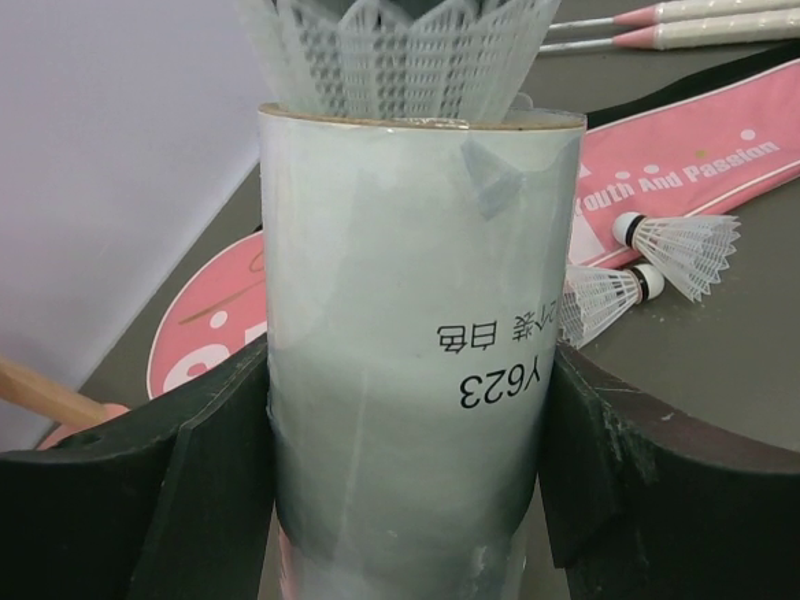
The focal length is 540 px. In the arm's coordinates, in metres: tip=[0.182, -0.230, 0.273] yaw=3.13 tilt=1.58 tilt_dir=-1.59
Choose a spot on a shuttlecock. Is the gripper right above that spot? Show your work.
Shuttlecock: pixel (688, 247)
Going straight down, the gripper lands at: (585, 553)
Gap right in the image ~ 0.114 m
Gap up in the image ~ 0.170 m
Image right, in the arm's axes = (cos(yaw), sin(yaw)) = (cos(3.13), sin(3.13)) = (-1.000, 0.012)
Image up, in the arm's axes = (-sin(yaw), cos(yaw)) = (-0.012, -1.000)
Move = gap right * image right + gap up * image up = 0.114 * (-1.000, 0.012) + 0.170 * (-0.012, -1.000) = (-0.116, -0.169) m
Goal = tip + move = (0.182, -0.230) + (-0.116, -0.169) = (0.066, -0.399) m
Length of the move = sqrt((-0.116)**2 + (-0.169)**2) = 0.205 m
Lined up (within 0.02 m)? 0.205 >= 0.02, so no
